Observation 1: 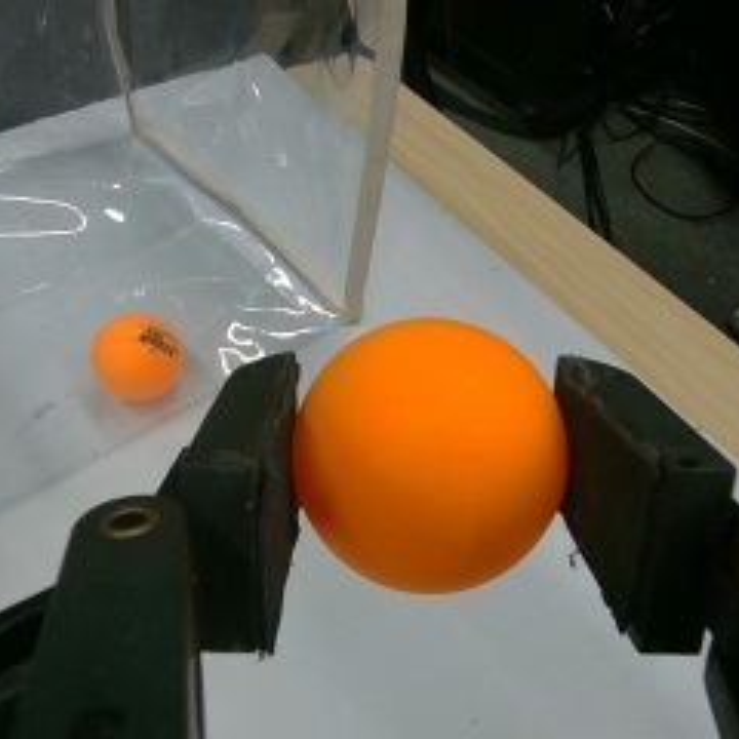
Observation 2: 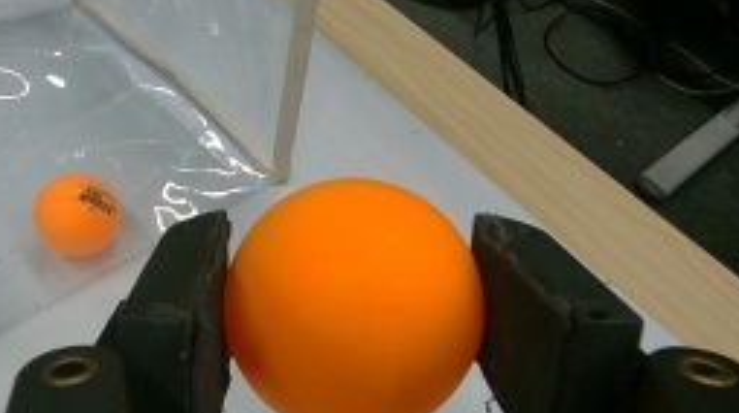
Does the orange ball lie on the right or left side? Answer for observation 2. Left
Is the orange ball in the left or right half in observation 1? Left
